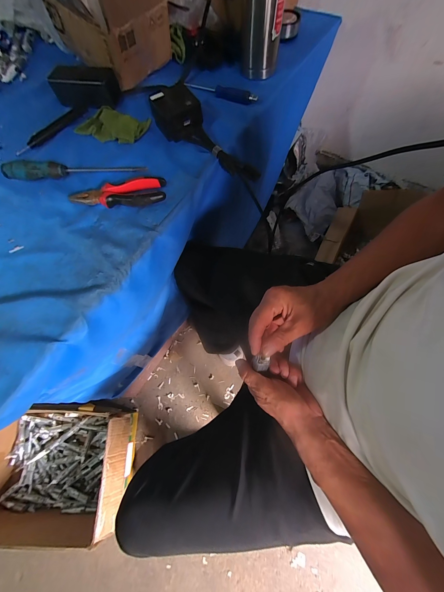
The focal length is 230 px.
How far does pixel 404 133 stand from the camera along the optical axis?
70.7 cm

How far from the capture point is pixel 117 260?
355mm

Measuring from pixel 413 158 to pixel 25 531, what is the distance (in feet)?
5.10

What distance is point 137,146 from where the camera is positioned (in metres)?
0.44

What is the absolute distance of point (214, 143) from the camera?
0.43 meters

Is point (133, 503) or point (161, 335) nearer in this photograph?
point (133, 503)

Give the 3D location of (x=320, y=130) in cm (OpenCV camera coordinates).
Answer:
(33.7, -56.4, 80.0)

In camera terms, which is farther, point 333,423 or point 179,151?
point 179,151

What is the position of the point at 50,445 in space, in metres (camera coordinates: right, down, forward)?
(-0.584, 0.509, 0.797)

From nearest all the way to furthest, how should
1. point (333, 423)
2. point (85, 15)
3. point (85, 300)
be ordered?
point (333, 423) < point (85, 300) < point (85, 15)

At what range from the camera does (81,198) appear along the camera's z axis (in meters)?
0.39

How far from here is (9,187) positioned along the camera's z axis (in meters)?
0.43

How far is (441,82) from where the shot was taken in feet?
1.90

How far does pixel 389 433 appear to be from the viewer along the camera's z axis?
0.21m

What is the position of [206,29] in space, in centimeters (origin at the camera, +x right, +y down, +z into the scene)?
(-3.5, -59.4, 52.2)

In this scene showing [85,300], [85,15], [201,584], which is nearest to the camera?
[85,300]

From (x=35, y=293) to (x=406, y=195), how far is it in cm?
99.4

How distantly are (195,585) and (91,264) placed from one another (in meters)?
0.94

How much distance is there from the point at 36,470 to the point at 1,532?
17.4 cm

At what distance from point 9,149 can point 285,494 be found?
30.37 inches

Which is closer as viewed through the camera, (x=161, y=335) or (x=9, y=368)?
(x=9, y=368)

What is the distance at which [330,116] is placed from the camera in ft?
2.48

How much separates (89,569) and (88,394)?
62.6 cm
